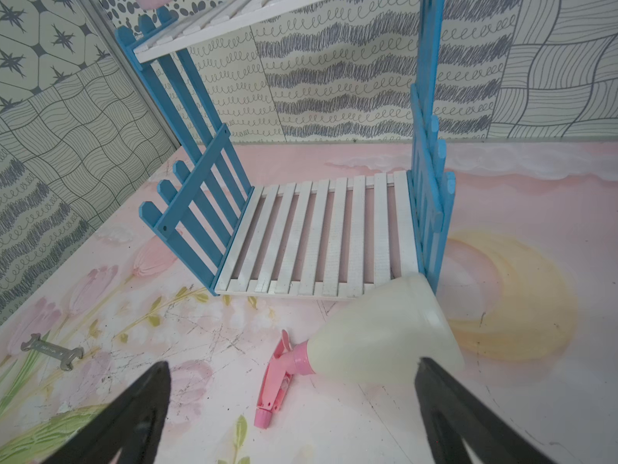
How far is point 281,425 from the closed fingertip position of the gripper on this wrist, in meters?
0.221

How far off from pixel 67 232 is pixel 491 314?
32.39 inches

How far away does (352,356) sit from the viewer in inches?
9.49

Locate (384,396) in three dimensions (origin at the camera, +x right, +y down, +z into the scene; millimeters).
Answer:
(74, 151, 266)

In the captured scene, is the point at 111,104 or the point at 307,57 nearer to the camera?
the point at 307,57

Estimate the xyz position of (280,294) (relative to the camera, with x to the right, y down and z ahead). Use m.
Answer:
(-0.038, 0.076, 0.344)

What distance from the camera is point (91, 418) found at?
12.33 inches

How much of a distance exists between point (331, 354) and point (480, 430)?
0.195 metres

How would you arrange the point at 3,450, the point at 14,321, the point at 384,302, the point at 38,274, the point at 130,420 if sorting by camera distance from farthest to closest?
the point at 38,274 → the point at 14,321 → the point at 3,450 → the point at 384,302 → the point at 130,420

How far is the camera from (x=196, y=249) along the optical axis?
45.8 centimetres

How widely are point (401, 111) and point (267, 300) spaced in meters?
0.404

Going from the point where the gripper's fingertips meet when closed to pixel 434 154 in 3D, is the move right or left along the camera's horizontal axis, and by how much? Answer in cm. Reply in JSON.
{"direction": "right", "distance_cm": 11.2}

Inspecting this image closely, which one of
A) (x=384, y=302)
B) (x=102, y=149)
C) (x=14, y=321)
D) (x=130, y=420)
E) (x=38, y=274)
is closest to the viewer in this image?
(x=130, y=420)

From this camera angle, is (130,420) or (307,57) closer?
(130,420)

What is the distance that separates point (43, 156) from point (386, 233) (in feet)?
2.354

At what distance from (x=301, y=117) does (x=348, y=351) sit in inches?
19.22

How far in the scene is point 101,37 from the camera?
58.4cm

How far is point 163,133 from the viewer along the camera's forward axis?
76.6cm

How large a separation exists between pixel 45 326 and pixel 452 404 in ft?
2.060

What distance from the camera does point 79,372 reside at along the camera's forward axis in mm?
357

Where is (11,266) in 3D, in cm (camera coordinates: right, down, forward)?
(-62.3, 6.7, 49.6)

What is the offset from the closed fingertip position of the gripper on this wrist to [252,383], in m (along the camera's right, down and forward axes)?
(-0.060, 0.114, 0.203)

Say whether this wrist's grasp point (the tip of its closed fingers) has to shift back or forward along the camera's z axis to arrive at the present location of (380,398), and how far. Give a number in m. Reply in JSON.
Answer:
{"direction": "forward", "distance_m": 0.169}

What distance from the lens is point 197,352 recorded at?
0.336 m

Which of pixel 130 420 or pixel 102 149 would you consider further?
pixel 102 149

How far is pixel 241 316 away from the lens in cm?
35.5

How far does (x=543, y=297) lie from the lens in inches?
11.48
